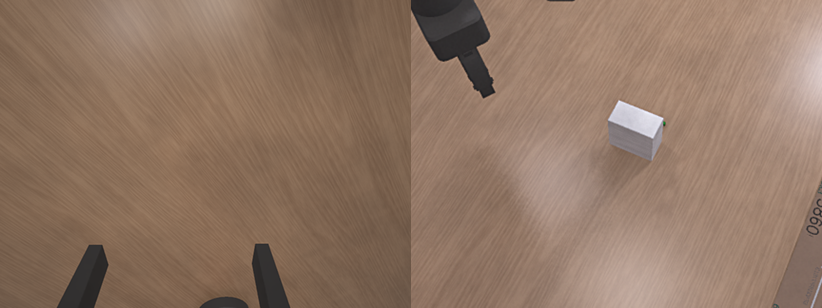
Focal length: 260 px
From this vantage point, how far off is the surface at (313, 13)? Answer in inches. -> 8.9
Estimate the distance that separates the surface at (106, 162) and the surface at (91, 0). Answer in inches. -> 6.2
please estimate depth for the surface at (91, 0)
Answer in inches. -> 8.4
Is distance camera to the surface at (11, 195) smaller than 8.1 inches? (Y/N) -> N
Estimate how far from the lens the surface at (56, 167) is. Answer in inches. -> 11.3
